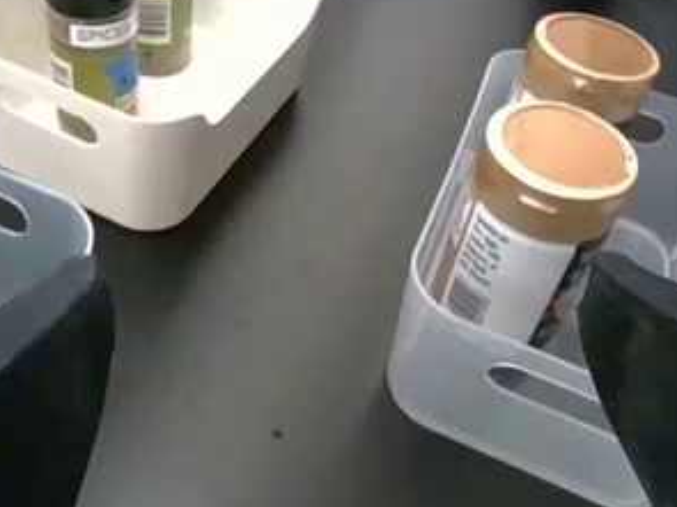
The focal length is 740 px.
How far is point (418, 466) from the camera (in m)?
0.313
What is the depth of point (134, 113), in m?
0.426
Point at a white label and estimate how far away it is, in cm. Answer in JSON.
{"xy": [95, 35], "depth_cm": 36.8}
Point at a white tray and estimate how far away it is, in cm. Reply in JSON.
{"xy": [141, 177], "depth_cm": 35.6}
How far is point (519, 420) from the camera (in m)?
0.294
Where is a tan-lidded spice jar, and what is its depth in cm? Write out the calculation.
Position in the image: (554, 180)
Endpoints: (469, 192), (597, 244)
Size in pixels = √((597 − 469)² + (244 − 192)²) = 138 px
Real size ≈ 5.2 cm
Depth = focal length × real size / size in pixels = 740 × 5.2 / 138 = 27.9 cm
